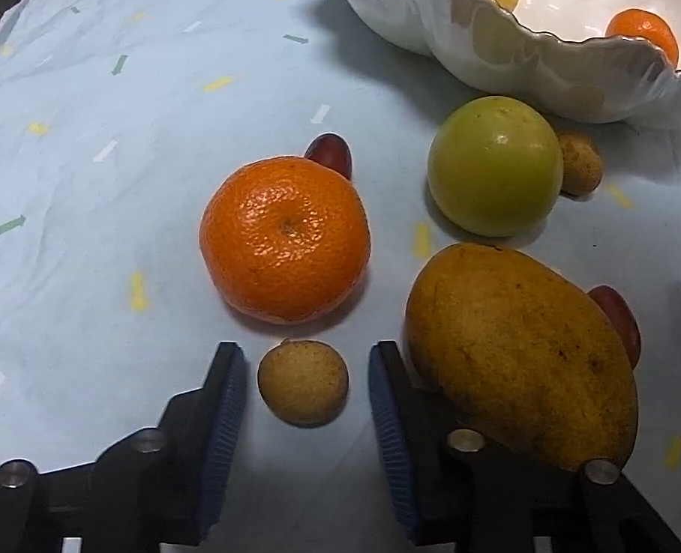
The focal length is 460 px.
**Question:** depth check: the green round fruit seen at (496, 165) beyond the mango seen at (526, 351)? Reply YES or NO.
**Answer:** YES

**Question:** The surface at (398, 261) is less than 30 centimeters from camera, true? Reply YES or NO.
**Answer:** YES

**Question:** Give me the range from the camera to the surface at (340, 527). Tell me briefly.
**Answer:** About 10.3 centimeters.

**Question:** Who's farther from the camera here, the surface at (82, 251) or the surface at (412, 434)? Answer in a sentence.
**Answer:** It's the surface at (82, 251).

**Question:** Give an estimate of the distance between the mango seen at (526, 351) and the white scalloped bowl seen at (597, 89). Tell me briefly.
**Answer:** About 10.8 centimeters.

